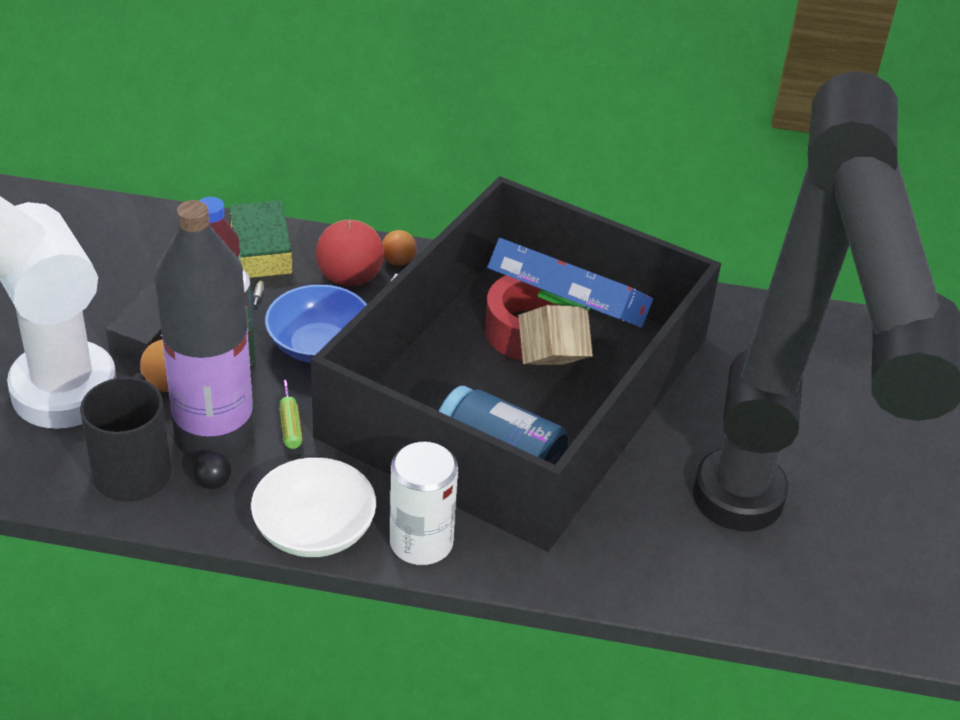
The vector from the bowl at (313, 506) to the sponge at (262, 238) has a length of 0.42 m.
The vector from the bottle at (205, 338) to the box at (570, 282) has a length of 0.40 m.
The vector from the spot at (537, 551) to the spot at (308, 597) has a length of 0.95 m.
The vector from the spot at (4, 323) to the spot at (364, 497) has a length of 0.52 m.
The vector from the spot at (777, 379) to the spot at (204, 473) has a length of 0.60 m.
